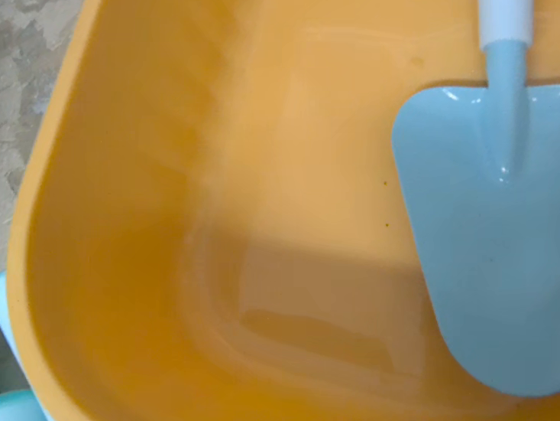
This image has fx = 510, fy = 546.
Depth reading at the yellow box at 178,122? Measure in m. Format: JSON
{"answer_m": 0.178}

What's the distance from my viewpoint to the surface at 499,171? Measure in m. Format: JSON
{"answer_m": 0.155}

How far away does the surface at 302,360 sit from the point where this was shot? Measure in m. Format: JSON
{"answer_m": 0.170}

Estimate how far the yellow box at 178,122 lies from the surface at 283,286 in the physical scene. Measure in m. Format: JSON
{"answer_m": 0.062}

